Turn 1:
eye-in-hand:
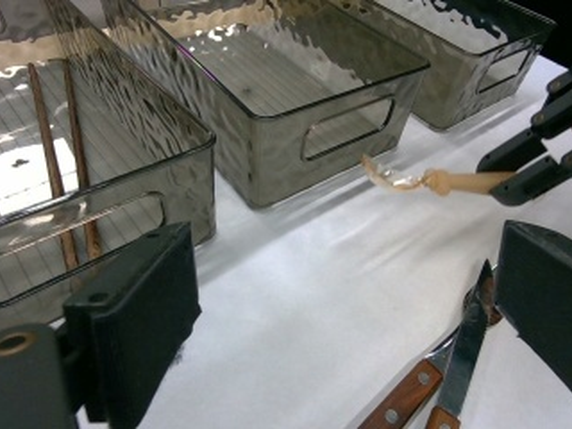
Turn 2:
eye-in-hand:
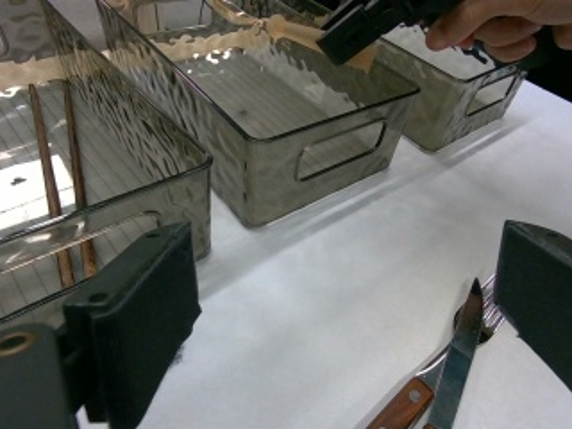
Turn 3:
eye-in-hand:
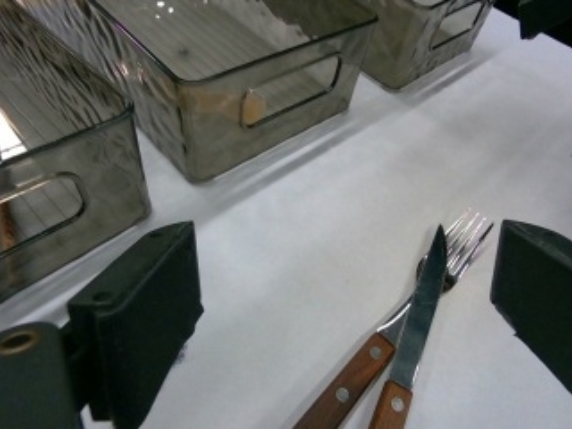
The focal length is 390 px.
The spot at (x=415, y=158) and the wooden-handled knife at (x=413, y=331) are one hundred forty-two millimetres apart.
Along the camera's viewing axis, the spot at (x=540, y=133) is three hundred thirty millimetres out.
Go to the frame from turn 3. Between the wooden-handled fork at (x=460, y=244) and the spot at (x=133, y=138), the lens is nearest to the spot at (x=133, y=138).
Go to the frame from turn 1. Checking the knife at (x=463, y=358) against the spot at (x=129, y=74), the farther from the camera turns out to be the spot at (x=129, y=74).
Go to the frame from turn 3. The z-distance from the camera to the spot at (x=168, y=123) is two hundred twenty-eight millimetres.
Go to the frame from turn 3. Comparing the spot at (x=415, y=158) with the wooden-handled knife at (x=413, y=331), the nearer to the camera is the wooden-handled knife at (x=413, y=331).
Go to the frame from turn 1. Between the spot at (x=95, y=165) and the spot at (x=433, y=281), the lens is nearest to the spot at (x=433, y=281).
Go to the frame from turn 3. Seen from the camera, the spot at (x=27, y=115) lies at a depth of two hundred sixty-eight millimetres.
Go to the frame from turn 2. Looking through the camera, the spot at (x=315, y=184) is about two hundred eighty-one millimetres away.
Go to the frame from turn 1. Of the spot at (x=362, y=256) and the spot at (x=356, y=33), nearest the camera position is the spot at (x=362, y=256).
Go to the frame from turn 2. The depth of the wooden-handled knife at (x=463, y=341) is two hundred twenty millimetres.
